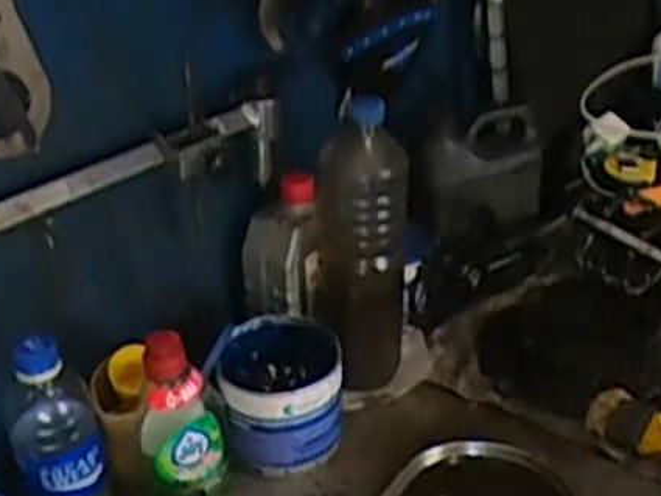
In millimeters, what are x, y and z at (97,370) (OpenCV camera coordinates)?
(-179, 95, 742)

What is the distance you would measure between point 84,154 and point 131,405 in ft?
0.65

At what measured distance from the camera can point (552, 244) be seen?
0.98 m

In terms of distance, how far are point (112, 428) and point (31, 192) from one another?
19.3 cm

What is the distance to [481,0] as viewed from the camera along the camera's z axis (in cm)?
95.1

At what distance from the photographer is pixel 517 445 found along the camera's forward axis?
76.3 centimetres

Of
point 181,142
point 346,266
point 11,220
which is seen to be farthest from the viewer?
point 346,266

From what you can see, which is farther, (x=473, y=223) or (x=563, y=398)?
(x=473, y=223)

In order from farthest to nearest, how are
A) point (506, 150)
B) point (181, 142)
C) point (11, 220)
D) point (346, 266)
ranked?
1. point (506, 150)
2. point (346, 266)
3. point (181, 142)
4. point (11, 220)

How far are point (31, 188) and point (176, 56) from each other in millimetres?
148

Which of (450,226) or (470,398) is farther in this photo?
(450,226)

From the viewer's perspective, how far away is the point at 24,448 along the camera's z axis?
699 mm

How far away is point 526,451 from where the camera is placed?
0.76m

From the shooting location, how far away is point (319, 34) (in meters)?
0.81

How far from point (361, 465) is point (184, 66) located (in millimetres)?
360

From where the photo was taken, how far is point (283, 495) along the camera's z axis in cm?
77.9

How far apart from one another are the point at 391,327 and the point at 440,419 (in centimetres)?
9.1

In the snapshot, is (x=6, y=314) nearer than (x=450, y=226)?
Yes

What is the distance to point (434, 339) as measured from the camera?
0.92m

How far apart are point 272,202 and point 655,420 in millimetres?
369

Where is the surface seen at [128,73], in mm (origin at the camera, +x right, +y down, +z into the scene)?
(-148, -128, 706)

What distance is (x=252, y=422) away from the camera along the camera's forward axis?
29.60 inches

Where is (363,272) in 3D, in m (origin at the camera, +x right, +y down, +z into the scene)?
(0.027, 0.021, 0.801)
